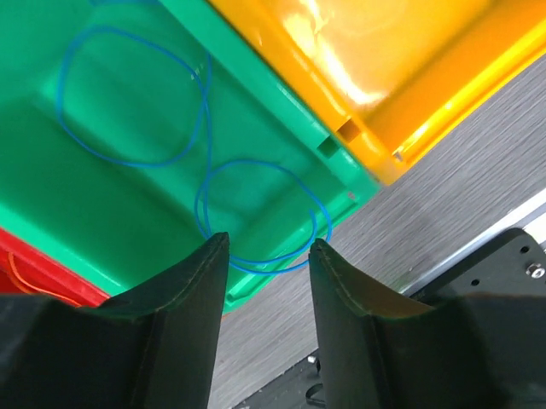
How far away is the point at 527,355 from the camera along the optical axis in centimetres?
3.1

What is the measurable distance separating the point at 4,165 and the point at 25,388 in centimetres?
15.6

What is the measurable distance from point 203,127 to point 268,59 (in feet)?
0.295

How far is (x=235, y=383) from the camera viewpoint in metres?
0.302

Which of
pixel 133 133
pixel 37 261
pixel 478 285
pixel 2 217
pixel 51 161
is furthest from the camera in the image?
pixel 478 285

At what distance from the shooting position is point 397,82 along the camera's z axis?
18.8 centimetres

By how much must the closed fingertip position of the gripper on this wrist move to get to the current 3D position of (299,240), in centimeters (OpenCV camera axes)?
(1.6, 0.2, 3.0)

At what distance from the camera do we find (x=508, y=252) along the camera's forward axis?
0.779 feet

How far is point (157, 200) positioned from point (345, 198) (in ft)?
0.393

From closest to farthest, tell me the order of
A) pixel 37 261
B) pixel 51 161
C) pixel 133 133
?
pixel 51 161 → pixel 133 133 → pixel 37 261

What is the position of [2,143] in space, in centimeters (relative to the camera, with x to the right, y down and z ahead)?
(-13.0, -2.9, 15.8)

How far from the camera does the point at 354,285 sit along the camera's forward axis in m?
0.091

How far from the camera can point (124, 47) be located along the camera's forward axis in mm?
177

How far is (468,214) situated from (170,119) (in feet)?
0.680

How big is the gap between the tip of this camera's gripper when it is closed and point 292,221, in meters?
0.041

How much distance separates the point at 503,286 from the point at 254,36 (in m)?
0.257

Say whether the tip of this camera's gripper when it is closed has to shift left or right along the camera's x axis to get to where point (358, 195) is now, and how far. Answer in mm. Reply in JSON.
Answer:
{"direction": "right", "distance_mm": 41}

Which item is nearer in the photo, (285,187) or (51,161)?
(51,161)

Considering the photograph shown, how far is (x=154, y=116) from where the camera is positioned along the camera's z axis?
19.3 centimetres

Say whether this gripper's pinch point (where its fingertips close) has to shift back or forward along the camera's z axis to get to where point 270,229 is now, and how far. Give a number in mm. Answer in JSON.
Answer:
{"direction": "forward", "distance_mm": 51}

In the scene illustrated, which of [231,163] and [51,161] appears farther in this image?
[231,163]

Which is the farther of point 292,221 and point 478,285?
point 478,285

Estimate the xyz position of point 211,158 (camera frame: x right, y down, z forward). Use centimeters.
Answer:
(-3.9, -2.8, 20.6)

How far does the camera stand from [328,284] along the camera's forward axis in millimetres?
96

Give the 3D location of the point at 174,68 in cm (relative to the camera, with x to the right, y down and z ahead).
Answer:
(-5.5, -7.5, 18.2)

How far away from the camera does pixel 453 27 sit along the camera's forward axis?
177 mm

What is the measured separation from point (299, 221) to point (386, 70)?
0.098 m
